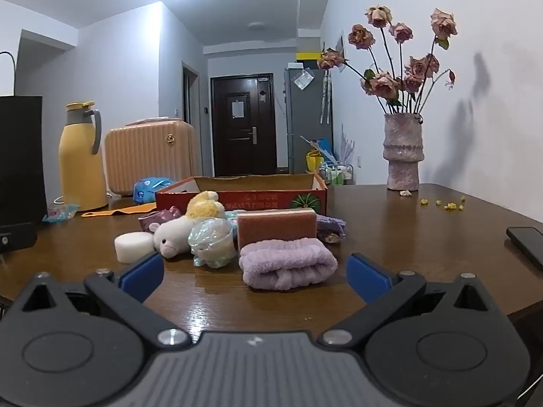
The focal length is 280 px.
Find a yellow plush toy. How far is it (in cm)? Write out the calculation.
Location: (204, 205)
Opposite edges: (154, 247), (221, 204)
Size in pixels = √((221 − 154)² + (247 − 204)²) = 80 px
Real size ≈ 11.8 cm
Depth = focal length × real size ÷ size in pixels = 280 × 11.8 ÷ 80 = 41.3 cm
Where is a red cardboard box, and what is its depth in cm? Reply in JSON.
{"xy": [255, 197], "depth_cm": 50.8}
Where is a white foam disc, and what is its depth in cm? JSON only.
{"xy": [133, 246], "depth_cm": 36.4}
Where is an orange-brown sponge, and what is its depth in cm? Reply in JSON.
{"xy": [276, 226], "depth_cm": 33.7}
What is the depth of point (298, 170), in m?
3.40
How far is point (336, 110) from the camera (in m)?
2.94
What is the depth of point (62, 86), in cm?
297.9
